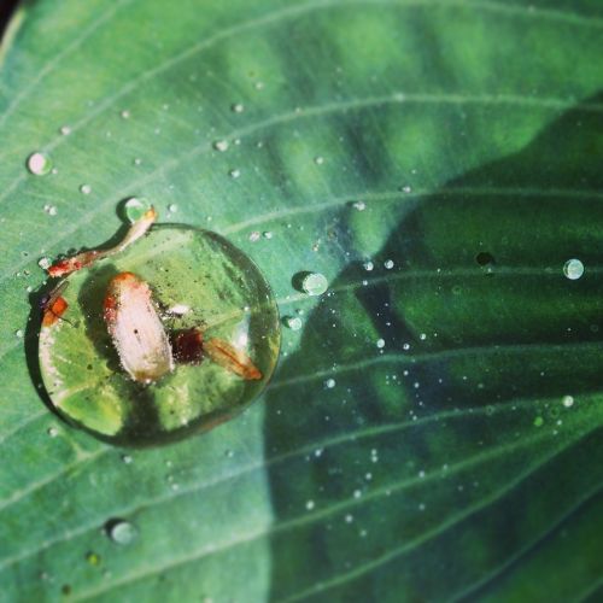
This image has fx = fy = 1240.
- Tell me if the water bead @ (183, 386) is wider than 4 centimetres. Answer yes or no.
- no
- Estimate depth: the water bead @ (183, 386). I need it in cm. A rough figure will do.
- 7 centimetres
